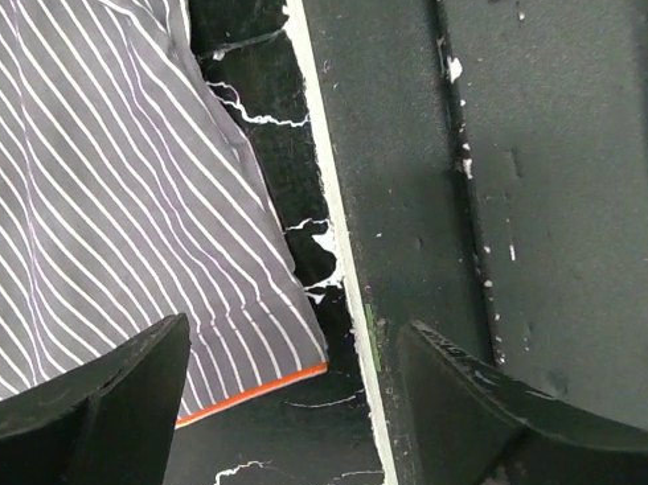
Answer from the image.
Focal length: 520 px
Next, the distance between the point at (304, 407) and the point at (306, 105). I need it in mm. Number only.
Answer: 104
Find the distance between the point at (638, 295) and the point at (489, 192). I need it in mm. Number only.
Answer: 50
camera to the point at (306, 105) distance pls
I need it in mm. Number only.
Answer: 164
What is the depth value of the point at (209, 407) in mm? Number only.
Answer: 179
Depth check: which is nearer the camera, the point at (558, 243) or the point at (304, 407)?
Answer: point at (558, 243)
